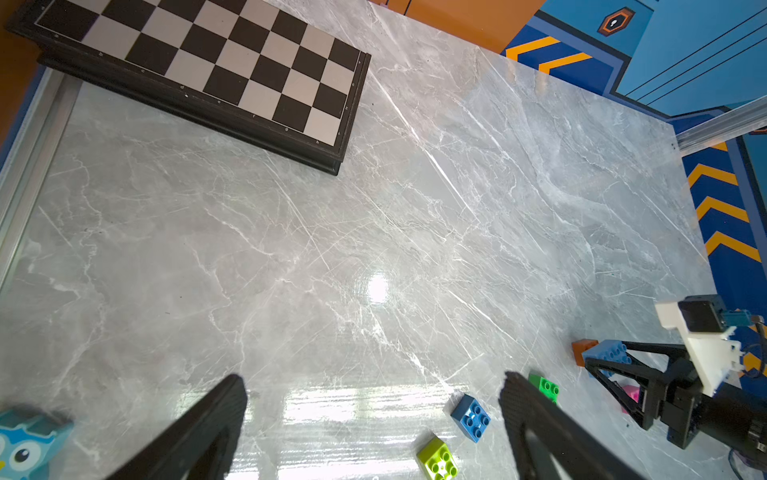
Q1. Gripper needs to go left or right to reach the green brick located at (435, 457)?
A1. right

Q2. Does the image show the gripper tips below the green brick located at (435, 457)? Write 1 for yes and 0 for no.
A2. 0

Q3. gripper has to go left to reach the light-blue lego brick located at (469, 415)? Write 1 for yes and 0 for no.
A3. 0

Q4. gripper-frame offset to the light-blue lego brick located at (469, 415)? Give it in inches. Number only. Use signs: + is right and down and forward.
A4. 4.4, 9.1, 5.1

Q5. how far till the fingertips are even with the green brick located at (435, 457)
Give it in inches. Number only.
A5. 3.8

